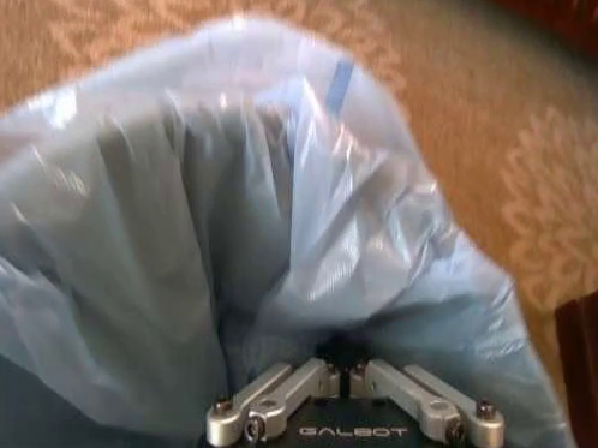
- I'd like to know which is nearer the camera: the spot at pixel <344, 18> or the garbage bag at pixel <172, 232>.
- The garbage bag at pixel <172, 232>.
- Is it more than 8 cm from the camera to the spot at pixel <106, 392>? Write 1 for yes and 0 for no.
- 1
- How far are the spot at pixel <532, 298> and the garbage bag at pixel <172, 232> from each other?
- ~50.4 cm.
- i need the depth for the spot at pixel <138, 196>
- ~12.8 cm.
- What is the distance between the camera and the spot at pixel <532, 298>?
- ~49.2 cm.
- From this vantage point, how far off is the spot at pixel <81, 430>?
- ~14.0 cm.
- Camera-to-spot at pixel <534, 135> range?
- ~61.4 cm.
